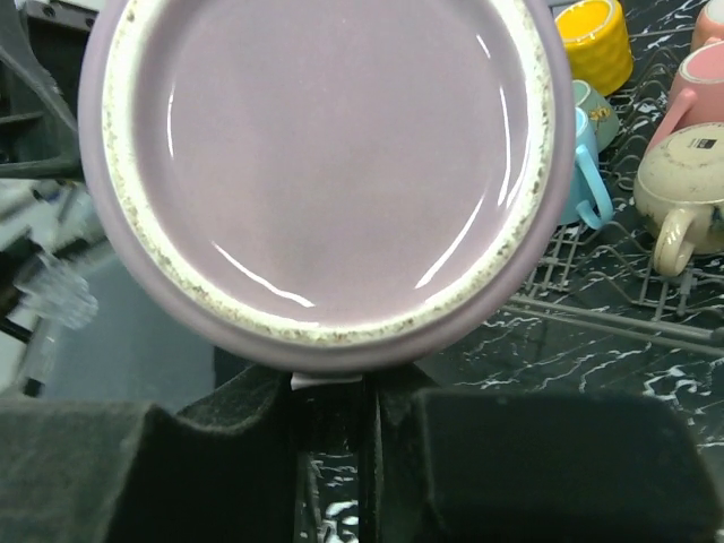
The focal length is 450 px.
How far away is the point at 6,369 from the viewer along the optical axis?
2.779 ft

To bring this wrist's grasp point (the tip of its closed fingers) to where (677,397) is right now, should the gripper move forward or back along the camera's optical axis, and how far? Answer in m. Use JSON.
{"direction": "forward", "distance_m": 0.201}

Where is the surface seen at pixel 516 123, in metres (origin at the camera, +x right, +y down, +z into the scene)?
(0.026, -0.026, 0.076)

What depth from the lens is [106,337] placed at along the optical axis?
762mm

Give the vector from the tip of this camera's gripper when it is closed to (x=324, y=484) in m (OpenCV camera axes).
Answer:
(-0.030, 0.190, 0.289)

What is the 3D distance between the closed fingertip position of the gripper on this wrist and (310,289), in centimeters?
7.2

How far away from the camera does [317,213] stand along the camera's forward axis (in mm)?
80

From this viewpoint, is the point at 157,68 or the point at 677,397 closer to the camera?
the point at 157,68

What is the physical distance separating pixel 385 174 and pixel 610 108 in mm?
521

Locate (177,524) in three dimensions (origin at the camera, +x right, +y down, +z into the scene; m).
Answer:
(-0.014, 0.019, 0.034)

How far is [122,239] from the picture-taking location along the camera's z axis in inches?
2.74

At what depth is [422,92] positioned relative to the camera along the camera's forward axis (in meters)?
0.08

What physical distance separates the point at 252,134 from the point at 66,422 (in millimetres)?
57

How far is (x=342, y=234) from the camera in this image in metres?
0.08

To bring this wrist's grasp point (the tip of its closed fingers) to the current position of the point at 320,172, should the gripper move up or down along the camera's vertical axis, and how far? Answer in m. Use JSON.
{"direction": "up", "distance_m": 0.035}

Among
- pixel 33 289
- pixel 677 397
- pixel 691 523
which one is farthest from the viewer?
pixel 33 289

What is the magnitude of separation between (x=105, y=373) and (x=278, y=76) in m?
0.77

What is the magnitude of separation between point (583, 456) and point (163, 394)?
671 millimetres

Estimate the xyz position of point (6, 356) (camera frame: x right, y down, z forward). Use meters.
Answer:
(-0.710, 0.162, 0.876)

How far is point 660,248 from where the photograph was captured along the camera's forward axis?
1.168ft

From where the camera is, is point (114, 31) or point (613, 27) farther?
point (613, 27)

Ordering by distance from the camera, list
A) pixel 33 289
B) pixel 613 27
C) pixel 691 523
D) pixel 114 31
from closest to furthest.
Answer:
pixel 691 523 < pixel 114 31 < pixel 613 27 < pixel 33 289

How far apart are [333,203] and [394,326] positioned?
2.4 cm

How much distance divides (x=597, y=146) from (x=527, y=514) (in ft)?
1.81

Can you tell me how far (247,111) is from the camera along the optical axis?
76 millimetres

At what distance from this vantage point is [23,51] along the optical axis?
0.659 feet

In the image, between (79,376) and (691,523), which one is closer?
(691,523)
